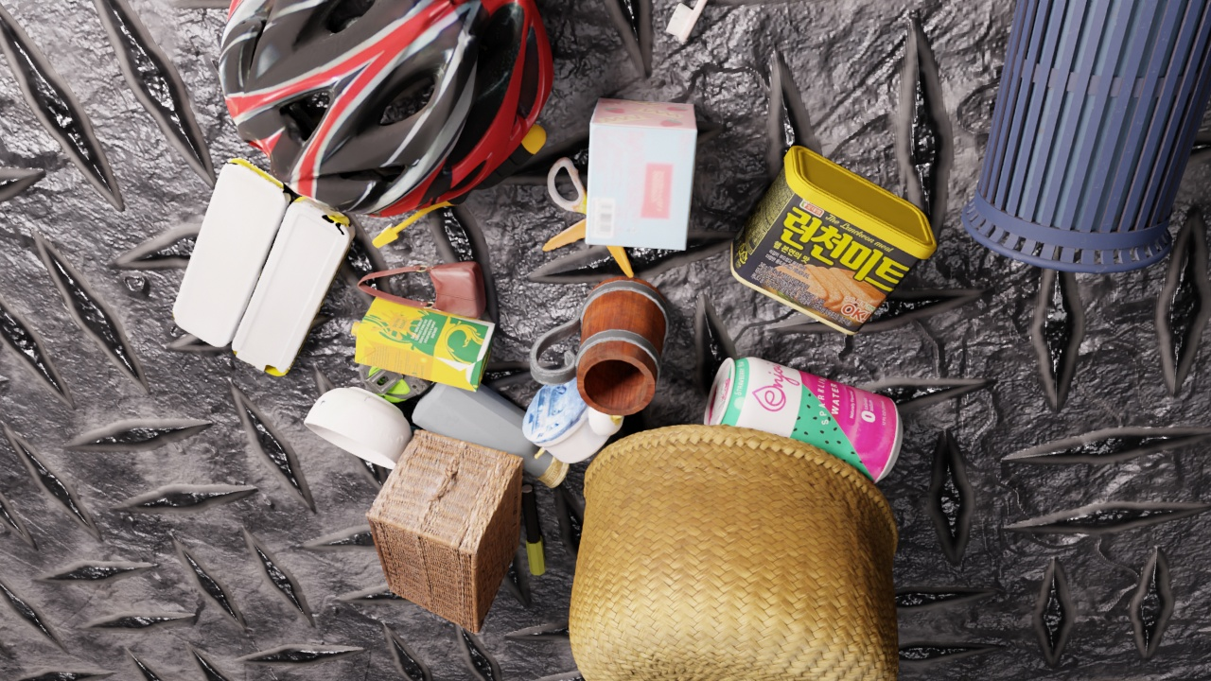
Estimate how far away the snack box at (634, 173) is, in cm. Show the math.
Opposite edges: (641, 101), (641, 247)
Actual span ≈ 11.3 cm
Span in pixels = 247 - 101 = 146 px
Focal length ≈ 870 px
Depth = focal length × actual span / span in pixels = 870 × 11.3 / 146 = 67.3 cm
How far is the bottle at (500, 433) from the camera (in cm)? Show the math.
Opposite edges: (421, 399), (569, 467)
Actual span ≈ 16.5 cm
Span in pixels = √((569 - 421)² + (467 - 399)²) = 163 px
Depth = focal length × actual span / span in pixels = 870 × 16.5 / 163 = 88.1 cm
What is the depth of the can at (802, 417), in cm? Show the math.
Opposite edges: (713, 382), (901, 446)
Actual span ≈ 18.3 cm
Span in pixels = √((901 - 713)² + (446 - 382)²) = 199 px
Depth = focal length × actual span / span in pixels = 870 × 18.3 / 199 = 80.0 cm
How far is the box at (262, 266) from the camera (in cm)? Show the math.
Opposite edges: (289, 188), (211, 346)
Actual span ≈ 16.5 cm
Span in pixels = √((289 - 211)² + (346 - 188)²) = 176 px
Depth = focal length × actual span / span in pixels = 870 × 16.5 / 176 = 81.6 cm
